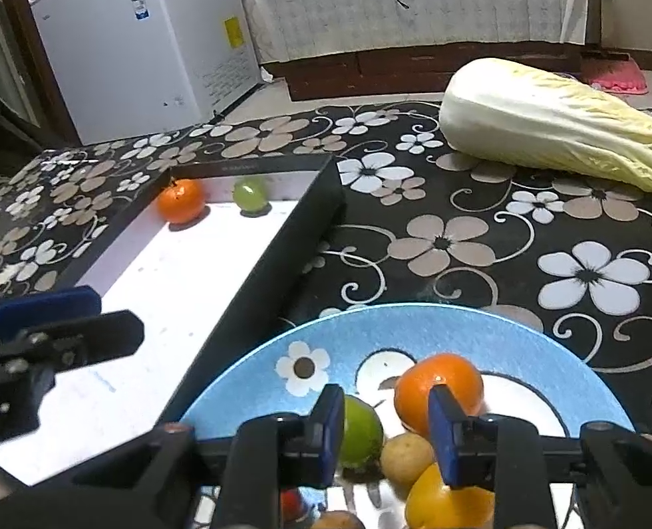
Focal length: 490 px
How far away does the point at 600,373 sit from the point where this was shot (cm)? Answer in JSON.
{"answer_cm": 22.1}

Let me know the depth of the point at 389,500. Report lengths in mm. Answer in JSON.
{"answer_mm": 195}

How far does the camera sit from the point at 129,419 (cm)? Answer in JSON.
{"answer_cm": 27.1}

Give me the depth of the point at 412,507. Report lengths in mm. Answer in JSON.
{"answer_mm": 162}

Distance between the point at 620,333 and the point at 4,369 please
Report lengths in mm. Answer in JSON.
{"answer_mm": 282}

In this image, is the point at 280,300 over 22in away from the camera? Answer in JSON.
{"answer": false}

